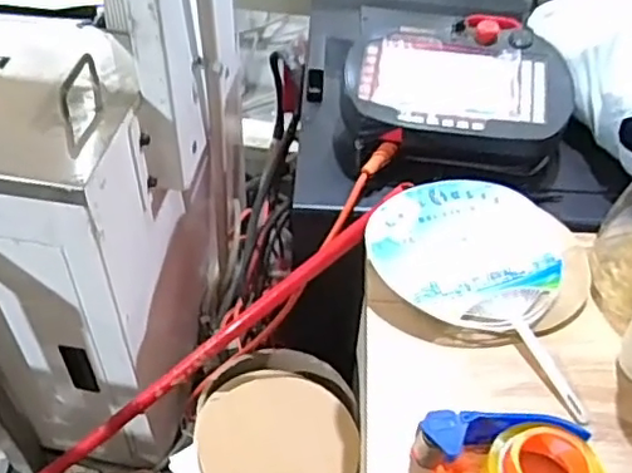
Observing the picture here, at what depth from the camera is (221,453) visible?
2.822ft

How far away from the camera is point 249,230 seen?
129.6 centimetres

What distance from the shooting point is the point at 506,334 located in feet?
2.511

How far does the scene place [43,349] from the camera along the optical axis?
94.5 centimetres

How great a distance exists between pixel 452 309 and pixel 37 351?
22.66 inches

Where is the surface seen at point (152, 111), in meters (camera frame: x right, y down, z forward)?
(-0.199, -0.147, 0.863)

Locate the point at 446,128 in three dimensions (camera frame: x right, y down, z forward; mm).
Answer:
(153, -124, 883)

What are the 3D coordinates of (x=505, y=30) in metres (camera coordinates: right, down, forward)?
(0.243, -0.262, 0.981)

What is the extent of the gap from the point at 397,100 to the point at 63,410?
0.711 metres

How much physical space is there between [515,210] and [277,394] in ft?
1.236

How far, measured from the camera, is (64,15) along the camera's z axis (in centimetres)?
95.5

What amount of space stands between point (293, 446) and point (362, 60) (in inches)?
19.95

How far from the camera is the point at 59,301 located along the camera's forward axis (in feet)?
2.844

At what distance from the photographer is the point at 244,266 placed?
1265mm

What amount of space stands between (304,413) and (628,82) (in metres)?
0.565

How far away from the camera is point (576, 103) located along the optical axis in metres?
0.942

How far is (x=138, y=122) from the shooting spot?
826mm

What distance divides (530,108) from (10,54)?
63.8cm
